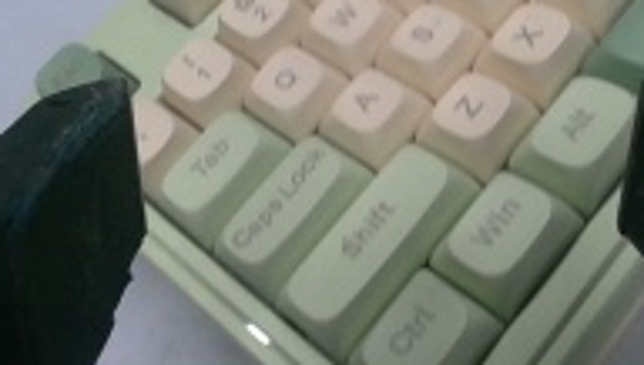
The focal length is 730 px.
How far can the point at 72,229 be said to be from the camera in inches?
3.47

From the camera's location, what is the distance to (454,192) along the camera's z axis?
178mm

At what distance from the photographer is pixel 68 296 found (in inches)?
3.44

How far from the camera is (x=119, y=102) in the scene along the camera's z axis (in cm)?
10.4

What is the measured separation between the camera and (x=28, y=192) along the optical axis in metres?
0.08

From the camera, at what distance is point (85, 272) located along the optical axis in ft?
0.30

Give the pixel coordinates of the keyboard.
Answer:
(441,25)
